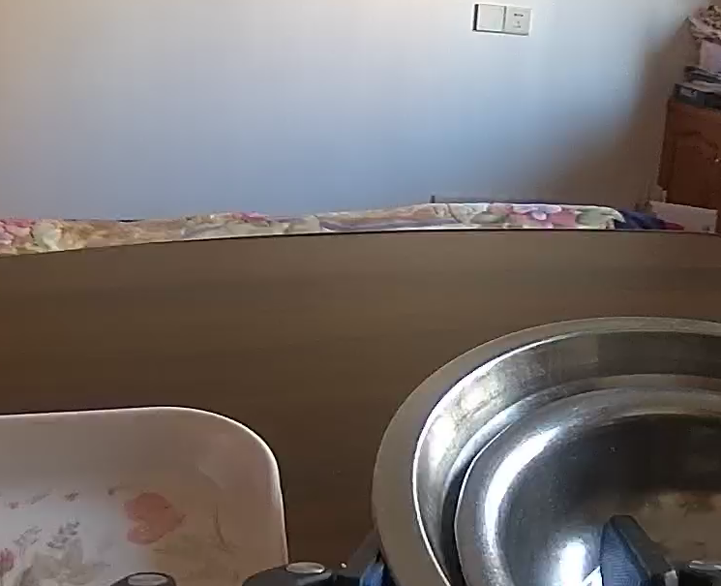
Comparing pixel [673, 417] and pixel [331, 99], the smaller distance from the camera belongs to pixel [673, 417].
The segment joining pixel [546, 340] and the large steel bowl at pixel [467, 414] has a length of 4 centimeters.
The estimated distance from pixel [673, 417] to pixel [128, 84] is 207 centimeters.
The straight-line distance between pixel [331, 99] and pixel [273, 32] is 27 centimeters.
